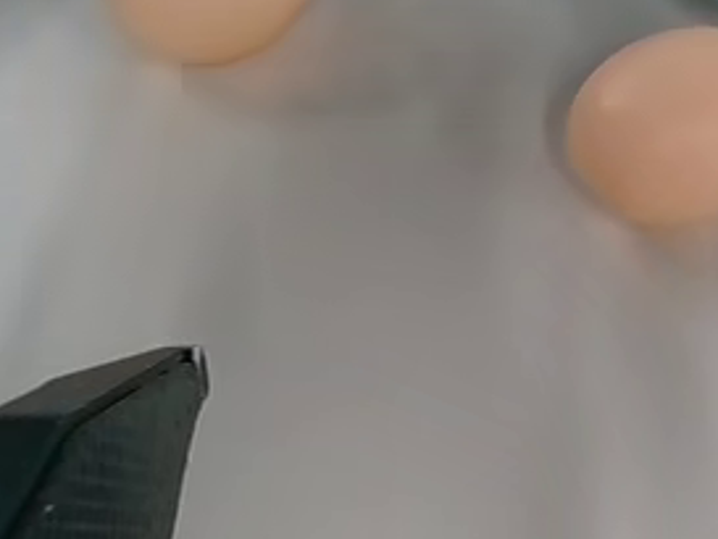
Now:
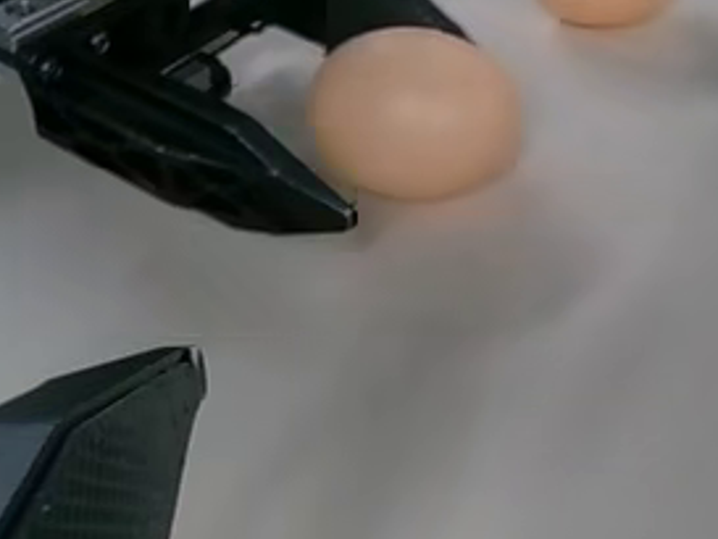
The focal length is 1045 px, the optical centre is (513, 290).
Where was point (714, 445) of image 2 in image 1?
[577, 191]
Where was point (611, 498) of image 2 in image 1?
[512, 258]
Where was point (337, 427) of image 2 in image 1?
[258, 277]
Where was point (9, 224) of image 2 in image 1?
out of view
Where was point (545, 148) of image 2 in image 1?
out of view
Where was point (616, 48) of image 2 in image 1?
out of view
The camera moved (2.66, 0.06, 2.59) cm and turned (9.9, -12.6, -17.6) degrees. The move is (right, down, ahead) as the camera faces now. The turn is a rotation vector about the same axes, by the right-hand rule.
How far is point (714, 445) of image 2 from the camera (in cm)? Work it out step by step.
Match in image 1: (577, 191)
Lens distortion: small
Corrected for the turn = (577, 191) rotated by (-9.9, 12.6, 17.6) degrees = (812, 431)
Disparity in x = 812 - 714 = 98 px
Pixels from centre = 812 - 513 = 299 px
Depth = (focal length · move right - pixels from centre · move ahead) / disparity = (1045 · 2.66 - 299 · 2.59) / 98 = (2779.7 - 774.41) / 98 = 2005.29 / 98 = 20.5 cm
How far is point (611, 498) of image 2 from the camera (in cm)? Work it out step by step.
Match in image 1: (512, 258)
Lens distortion: small
Corrected for the turn = (512, 258) rotated by (-9.9, 12.6, 17.6) degrees = (725, 476)
Disparity in x = 725 - 611 = 114 px
Pixels from centre = 725 - 513 = 212 px
Depth = (focal length · move right - pixels from centre · move ahead) / disparity = (1045 · 2.66 - 212 · 2.59) / 114 = (2779.7 - 549.08) / 114 = 2230.62 / 114 = 19.6 cm
